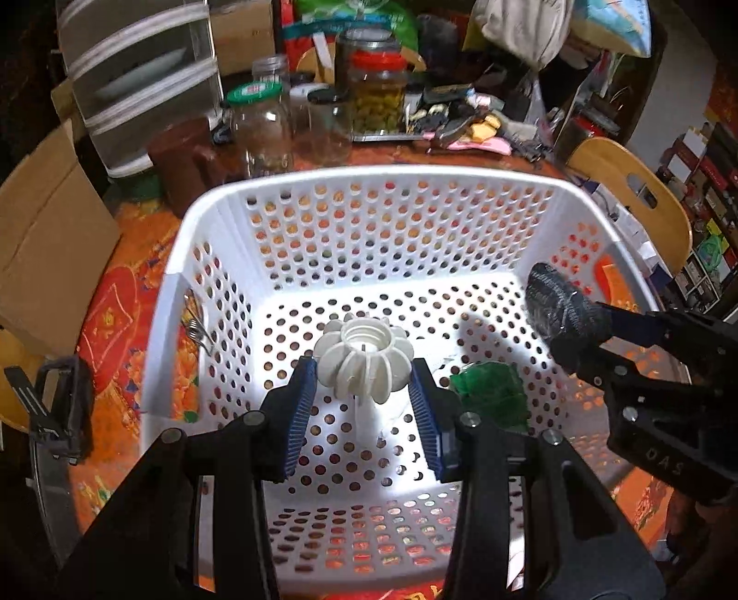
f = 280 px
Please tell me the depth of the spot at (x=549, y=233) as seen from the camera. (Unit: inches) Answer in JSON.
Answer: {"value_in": 8.5}
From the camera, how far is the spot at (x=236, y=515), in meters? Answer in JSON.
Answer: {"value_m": 0.041}
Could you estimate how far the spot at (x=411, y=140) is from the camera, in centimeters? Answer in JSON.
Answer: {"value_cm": 42.1}
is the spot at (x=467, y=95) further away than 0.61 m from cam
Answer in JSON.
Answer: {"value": false}
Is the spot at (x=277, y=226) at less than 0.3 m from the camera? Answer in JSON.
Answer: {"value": true}
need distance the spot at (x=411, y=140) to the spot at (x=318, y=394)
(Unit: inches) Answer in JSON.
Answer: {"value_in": 16.2}
